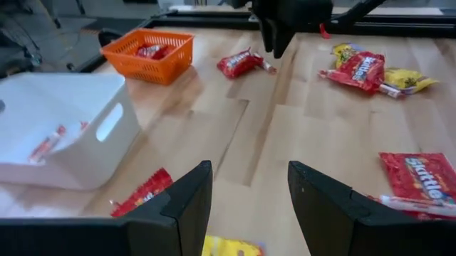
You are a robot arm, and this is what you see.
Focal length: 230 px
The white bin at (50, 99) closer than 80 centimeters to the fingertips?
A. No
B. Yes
B.
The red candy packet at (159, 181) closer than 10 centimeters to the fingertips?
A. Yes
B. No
B.
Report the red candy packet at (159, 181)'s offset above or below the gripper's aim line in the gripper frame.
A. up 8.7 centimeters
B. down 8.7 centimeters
B.
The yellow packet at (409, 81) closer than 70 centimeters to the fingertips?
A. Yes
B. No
A.
